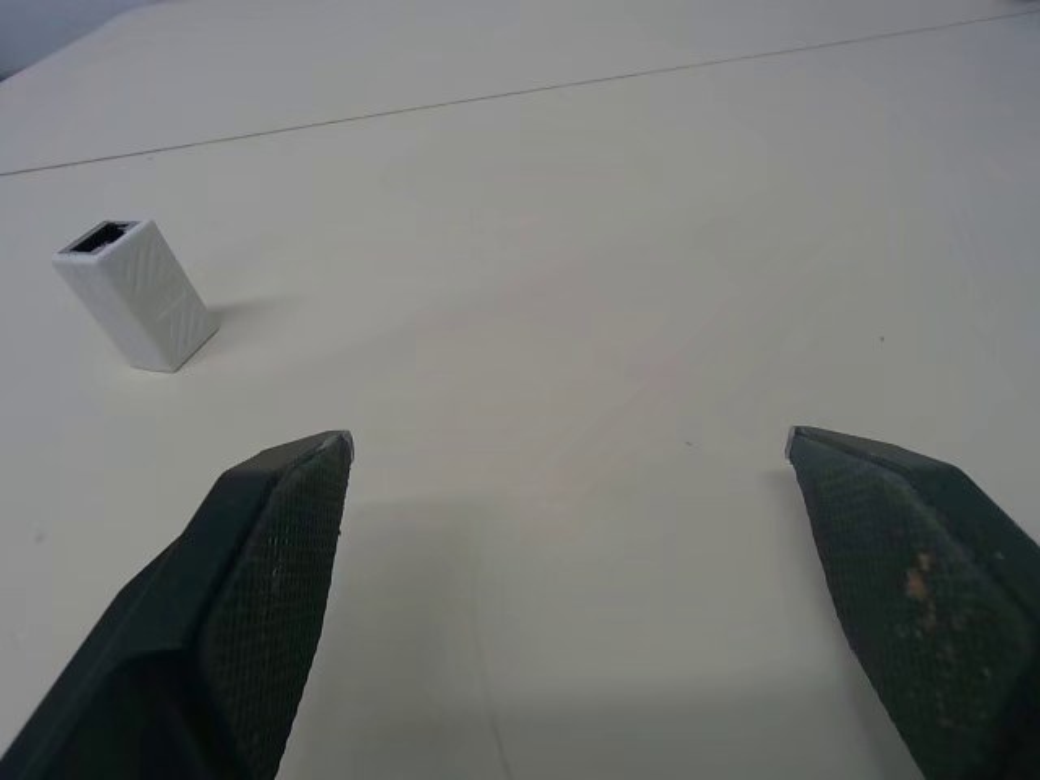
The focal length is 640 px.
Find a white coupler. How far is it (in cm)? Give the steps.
Position in the image: (137, 293)
Edge pixels: (100, 324), (179, 262)
Size in the image = √((179 - 100)² + (324 - 262)²) = 100 px
Physical size ≈ 2.5 cm
Depth = focal length × physical size / size in the image = 640 × 2.5 / 100 = 16.0 cm
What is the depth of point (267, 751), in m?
0.067
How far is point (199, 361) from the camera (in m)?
0.172
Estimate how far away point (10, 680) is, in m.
0.109
